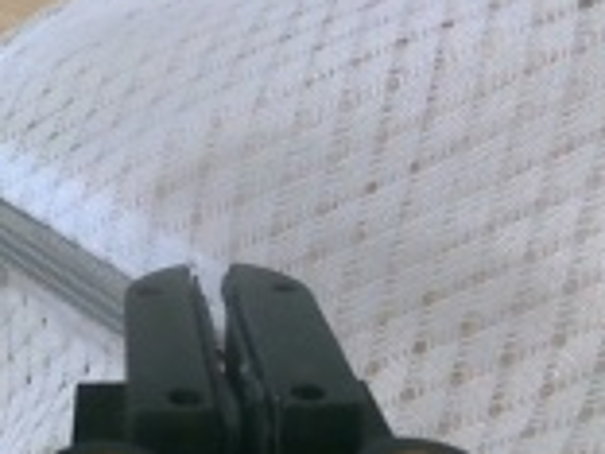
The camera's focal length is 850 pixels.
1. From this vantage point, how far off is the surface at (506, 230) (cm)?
15.1 cm
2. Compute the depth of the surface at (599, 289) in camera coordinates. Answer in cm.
14.5 cm
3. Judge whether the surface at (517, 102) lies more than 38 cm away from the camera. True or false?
False
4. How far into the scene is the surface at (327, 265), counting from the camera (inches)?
6.0 in
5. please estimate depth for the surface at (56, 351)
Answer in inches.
5.8 in
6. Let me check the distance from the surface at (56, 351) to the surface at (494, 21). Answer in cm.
9.9 cm
